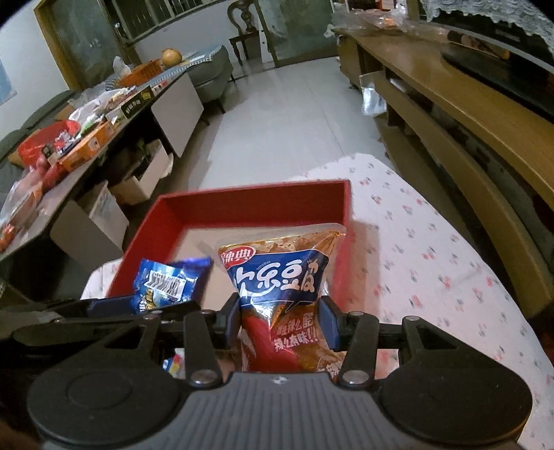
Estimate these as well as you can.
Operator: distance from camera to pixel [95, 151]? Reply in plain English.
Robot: Roughly 535 millimeters.
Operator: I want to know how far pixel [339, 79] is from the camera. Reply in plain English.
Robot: 1413 millimeters.
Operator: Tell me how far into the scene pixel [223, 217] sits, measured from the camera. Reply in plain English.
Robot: 374 millimeters.
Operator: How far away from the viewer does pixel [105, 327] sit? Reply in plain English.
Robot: Looks like 100 millimeters.
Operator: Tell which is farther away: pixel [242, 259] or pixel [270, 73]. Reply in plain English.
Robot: Farther: pixel [270, 73]
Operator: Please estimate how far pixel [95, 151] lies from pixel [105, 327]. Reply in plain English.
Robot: I'd say 664 millimeters.
